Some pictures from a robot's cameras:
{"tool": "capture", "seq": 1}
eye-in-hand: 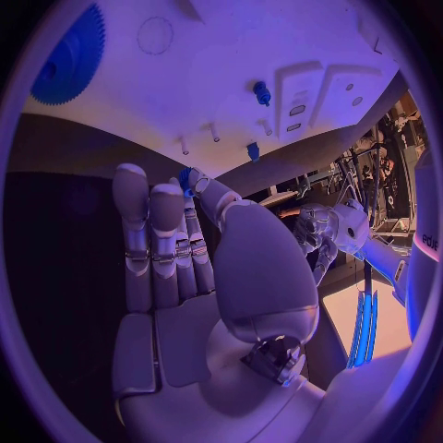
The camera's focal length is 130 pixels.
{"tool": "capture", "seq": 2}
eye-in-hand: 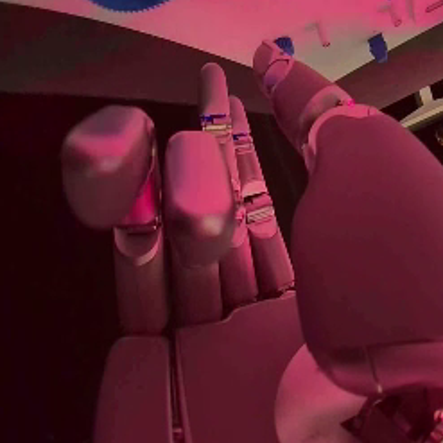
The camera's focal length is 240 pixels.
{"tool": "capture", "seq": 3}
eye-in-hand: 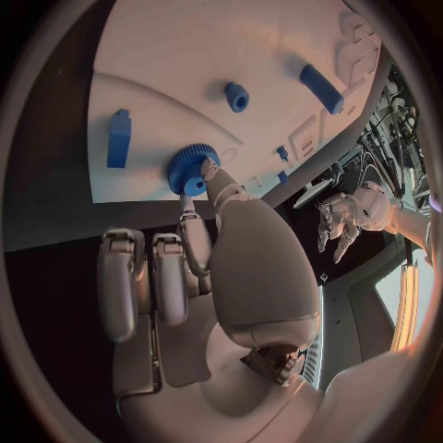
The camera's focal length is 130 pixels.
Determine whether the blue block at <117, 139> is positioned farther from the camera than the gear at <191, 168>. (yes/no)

no

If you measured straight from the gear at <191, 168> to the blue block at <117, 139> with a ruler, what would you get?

0.074 m

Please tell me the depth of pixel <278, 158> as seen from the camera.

0.200 m

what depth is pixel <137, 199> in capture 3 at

0.132 m

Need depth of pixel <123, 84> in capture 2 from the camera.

0.203 m

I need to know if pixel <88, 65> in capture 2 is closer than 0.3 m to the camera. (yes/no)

yes

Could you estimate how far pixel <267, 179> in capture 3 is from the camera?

0.265 m

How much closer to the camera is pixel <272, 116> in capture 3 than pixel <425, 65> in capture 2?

0.189 m

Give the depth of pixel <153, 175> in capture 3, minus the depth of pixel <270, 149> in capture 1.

-0.117 m

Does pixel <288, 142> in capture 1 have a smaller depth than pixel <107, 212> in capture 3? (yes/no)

no

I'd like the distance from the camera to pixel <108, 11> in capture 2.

0.115 m

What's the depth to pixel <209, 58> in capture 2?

0.195 m

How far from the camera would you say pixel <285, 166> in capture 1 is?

0.350 m

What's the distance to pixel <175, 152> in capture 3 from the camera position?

0.105 m

